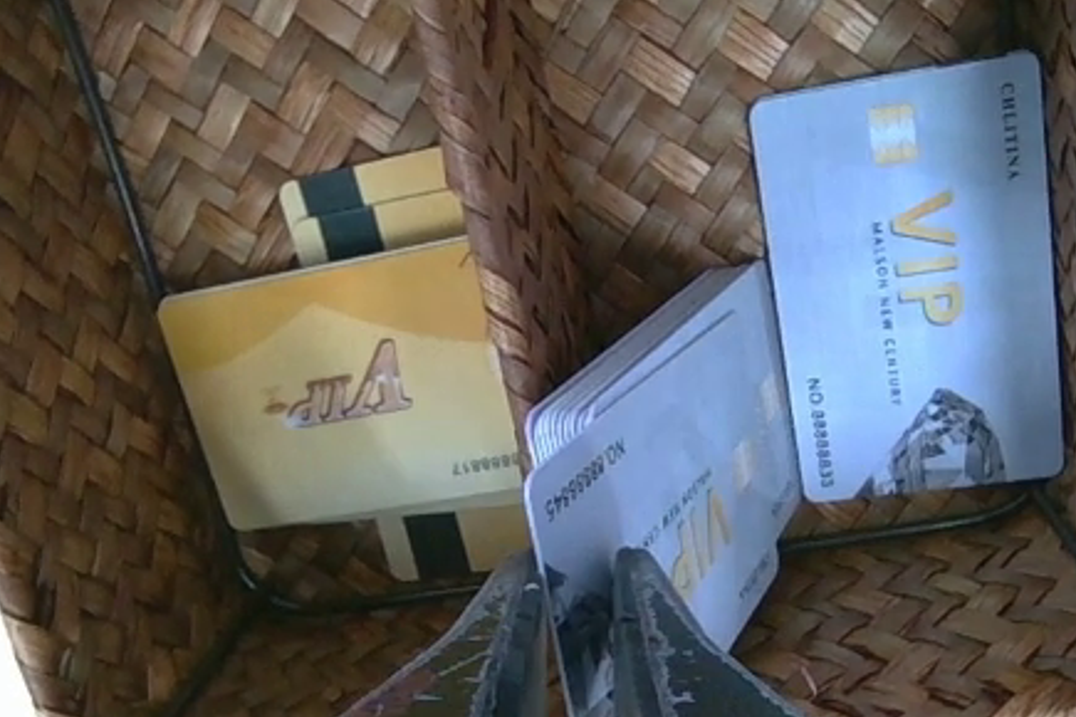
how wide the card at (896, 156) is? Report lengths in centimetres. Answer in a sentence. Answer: For the card at (896, 156), the width is 5 cm.
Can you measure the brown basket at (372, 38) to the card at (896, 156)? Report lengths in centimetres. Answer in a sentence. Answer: In the real scene, the brown basket at (372, 38) and the card at (896, 156) are separated by 11 cm, point to point.
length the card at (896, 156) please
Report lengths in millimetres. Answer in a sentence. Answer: The span of the card at (896, 156) along its longest direction is 84 mm.
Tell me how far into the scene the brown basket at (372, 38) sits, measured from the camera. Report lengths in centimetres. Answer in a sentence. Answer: Relative to the camera, the brown basket at (372, 38) sits at a depth of 21 cm.
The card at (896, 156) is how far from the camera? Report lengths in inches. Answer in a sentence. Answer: The distance between the lens and the card at (896, 156) is 8 in.
